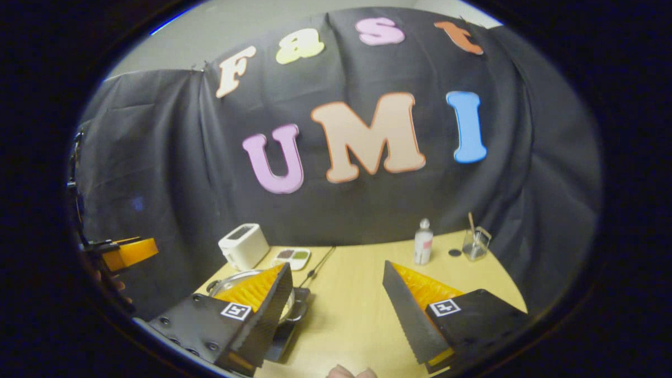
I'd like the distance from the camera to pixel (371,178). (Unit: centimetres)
About 64.3 centimetres
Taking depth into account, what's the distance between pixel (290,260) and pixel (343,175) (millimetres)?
About 453 millimetres
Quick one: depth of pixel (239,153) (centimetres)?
About 66.7 centimetres
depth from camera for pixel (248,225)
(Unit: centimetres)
About 74.0 centimetres
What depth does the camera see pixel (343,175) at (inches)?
About 25.9 inches
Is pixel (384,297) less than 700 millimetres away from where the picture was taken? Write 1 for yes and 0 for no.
1
